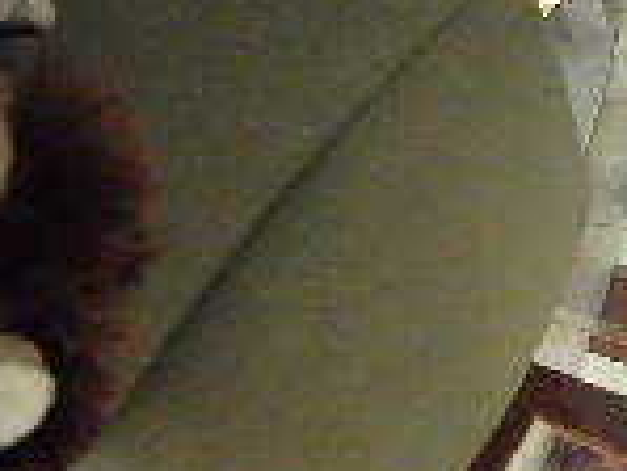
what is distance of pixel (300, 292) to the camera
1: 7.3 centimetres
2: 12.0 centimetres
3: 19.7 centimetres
3: 19.7 centimetres
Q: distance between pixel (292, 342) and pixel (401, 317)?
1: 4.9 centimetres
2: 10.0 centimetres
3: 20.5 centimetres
2: 10.0 centimetres
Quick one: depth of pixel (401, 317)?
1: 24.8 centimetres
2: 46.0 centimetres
1: 24.8 centimetres
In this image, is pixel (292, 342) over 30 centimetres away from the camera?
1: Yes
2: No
2: No
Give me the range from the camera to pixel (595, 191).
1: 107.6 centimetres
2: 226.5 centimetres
2: 226.5 centimetres
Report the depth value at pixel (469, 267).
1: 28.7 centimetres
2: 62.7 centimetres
1: 28.7 centimetres
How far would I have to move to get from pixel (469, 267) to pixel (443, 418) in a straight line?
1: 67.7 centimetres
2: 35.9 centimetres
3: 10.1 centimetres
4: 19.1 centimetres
4: 19.1 centimetres
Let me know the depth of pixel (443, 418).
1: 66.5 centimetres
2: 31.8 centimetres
2: 31.8 centimetres
